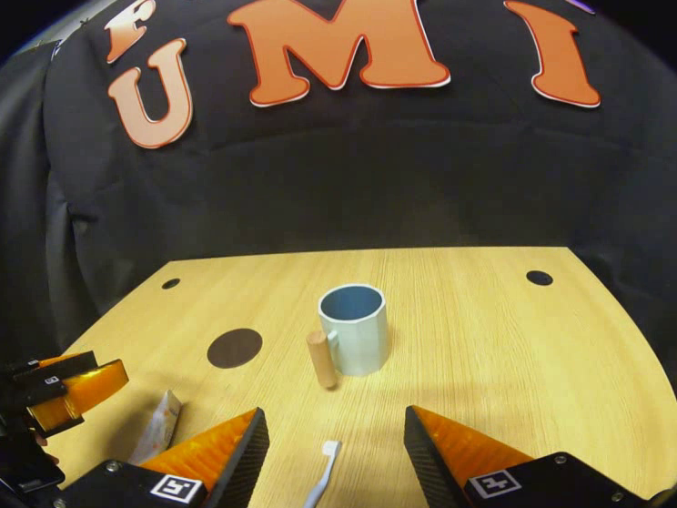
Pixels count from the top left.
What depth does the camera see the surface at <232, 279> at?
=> Close to 65.0 cm.
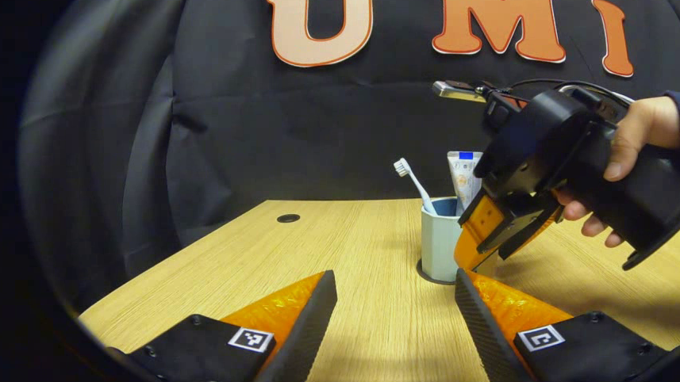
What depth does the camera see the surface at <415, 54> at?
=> Close to 50.2 cm.
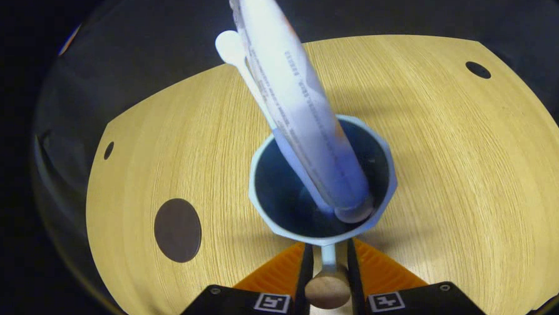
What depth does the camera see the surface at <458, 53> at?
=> Close to 22.0 cm.
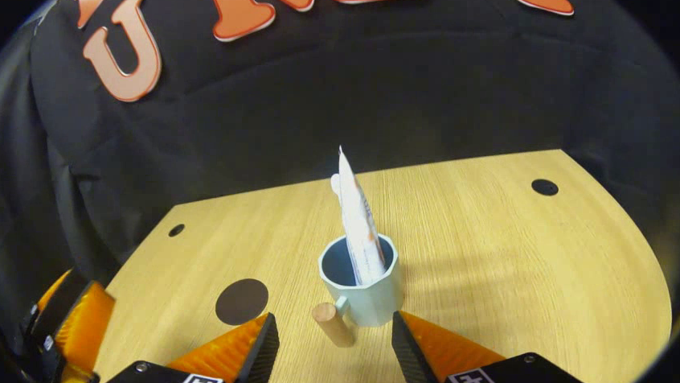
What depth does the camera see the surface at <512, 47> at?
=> Close to 31.8 cm.
